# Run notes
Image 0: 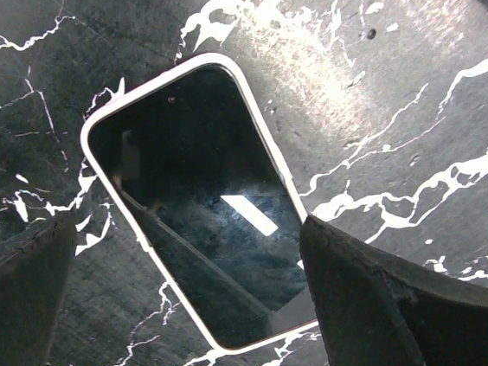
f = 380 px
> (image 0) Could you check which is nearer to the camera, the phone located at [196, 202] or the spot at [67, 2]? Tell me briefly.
Pretty sure it's the spot at [67, 2].
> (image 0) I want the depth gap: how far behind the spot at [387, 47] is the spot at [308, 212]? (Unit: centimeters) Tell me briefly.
The spot at [308, 212] is 2.5 centimeters farther back.
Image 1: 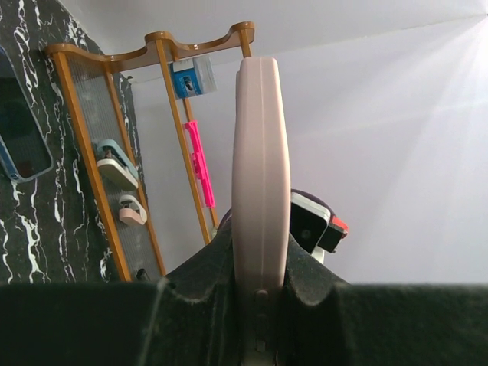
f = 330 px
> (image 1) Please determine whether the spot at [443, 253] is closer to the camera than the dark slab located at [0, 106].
Nope
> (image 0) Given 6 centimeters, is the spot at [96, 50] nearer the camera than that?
Nope
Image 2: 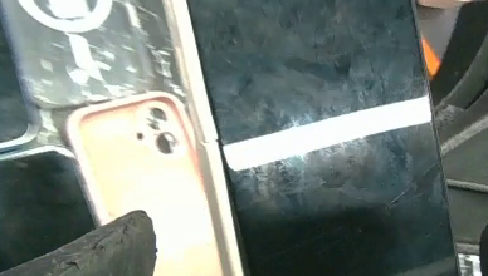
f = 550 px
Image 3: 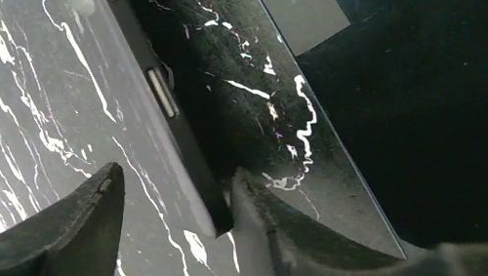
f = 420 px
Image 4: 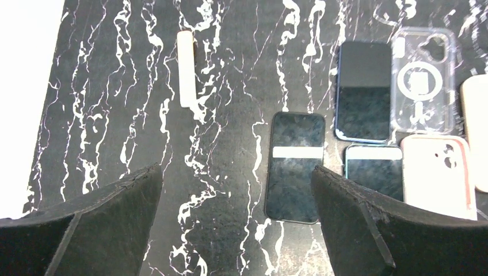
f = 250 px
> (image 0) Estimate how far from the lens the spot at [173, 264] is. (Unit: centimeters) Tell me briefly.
It's about 19.3 centimeters away.
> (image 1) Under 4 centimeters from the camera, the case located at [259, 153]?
Nope
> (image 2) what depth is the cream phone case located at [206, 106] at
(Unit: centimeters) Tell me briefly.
The cream phone case located at [206, 106] sits about 13.6 centimeters away.
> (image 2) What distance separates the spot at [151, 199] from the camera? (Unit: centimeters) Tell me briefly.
36.0 centimeters from the camera.
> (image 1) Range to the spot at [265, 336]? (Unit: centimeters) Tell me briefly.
It's 9.0 centimeters away.
